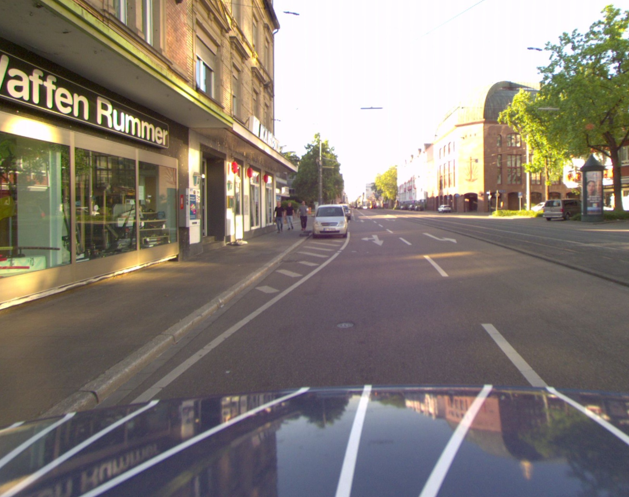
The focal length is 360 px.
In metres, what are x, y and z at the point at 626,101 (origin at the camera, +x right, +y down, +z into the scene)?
(22.36, -10.38, 21.29)

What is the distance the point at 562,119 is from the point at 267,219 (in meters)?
31.3

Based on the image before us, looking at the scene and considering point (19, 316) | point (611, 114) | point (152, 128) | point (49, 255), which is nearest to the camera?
point (19, 316)

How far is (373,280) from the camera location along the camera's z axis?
7825 millimetres

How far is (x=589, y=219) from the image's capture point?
2467 cm

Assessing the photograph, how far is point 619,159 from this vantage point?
26662 mm

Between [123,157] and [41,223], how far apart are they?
199cm

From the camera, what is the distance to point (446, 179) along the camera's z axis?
233 ft

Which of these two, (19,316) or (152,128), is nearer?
(19,316)

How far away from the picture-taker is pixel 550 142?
34932 millimetres

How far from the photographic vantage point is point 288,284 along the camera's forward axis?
7.94 meters

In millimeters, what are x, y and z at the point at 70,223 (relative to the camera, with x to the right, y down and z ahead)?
(-4615, -544, 7686)

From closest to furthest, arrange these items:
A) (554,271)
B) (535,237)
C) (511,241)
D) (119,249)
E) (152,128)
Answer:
(554,271) → (152,128) → (119,249) → (511,241) → (535,237)

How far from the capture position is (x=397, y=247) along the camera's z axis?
13400 mm

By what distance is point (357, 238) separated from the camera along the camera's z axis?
17327mm

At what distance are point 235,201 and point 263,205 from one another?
435 cm

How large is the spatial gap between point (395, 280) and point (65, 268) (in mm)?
5818

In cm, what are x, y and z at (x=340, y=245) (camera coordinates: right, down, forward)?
(120, -15, 1470)

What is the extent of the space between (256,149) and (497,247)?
923 centimetres

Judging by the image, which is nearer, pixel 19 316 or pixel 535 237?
pixel 19 316

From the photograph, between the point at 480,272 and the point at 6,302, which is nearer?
the point at 6,302

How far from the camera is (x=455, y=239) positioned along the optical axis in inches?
596

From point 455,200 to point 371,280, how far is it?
63903 millimetres
